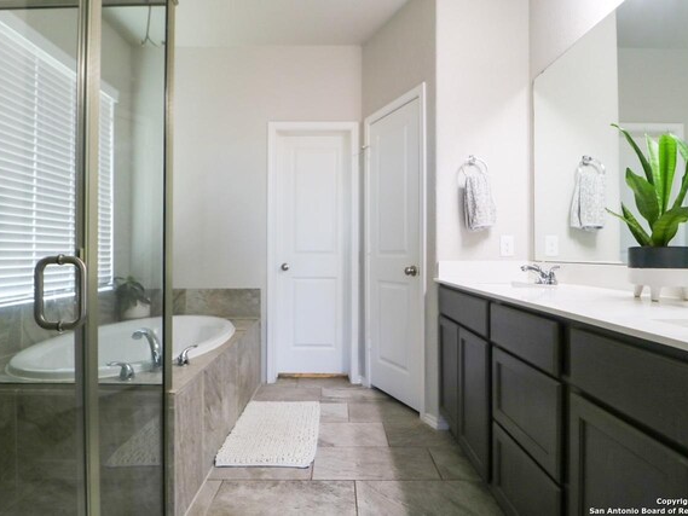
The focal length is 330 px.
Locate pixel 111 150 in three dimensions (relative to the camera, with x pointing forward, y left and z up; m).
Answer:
(1.11, 0.80, 0.37)

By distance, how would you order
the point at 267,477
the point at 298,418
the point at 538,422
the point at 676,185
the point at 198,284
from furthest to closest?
the point at 198,284 → the point at 298,418 → the point at 267,477 → the point at 676,185 → the point at 538,422

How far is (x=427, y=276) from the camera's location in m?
2.04

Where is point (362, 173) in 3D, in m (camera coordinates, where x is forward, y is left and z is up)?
(2.66, -0.14, 0.68)

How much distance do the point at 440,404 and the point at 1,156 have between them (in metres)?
2.24

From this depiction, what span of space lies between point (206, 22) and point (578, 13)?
2.34 meters

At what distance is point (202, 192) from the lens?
8.78ft

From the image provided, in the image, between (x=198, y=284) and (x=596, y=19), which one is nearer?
(x=596, y=19)

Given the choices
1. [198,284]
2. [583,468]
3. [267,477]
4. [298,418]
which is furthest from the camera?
[198,284]

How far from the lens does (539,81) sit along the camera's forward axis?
1.97m

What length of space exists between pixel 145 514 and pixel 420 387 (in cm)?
150

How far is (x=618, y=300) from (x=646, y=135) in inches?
25.9

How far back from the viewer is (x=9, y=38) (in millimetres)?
1082

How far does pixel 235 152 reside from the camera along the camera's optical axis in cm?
269

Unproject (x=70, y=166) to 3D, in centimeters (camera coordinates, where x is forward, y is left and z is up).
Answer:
(95, 80, 27)

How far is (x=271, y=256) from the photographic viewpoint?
2.68 metres

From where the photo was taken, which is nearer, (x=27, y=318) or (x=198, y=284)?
(x=27, y=318)

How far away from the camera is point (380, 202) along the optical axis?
96.3 inches

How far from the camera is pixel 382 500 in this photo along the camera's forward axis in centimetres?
137

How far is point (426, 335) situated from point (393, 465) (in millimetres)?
739

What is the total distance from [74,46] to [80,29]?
0.05m

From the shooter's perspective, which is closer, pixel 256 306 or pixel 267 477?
pixel 267 477

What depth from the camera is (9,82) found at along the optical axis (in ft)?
3.63
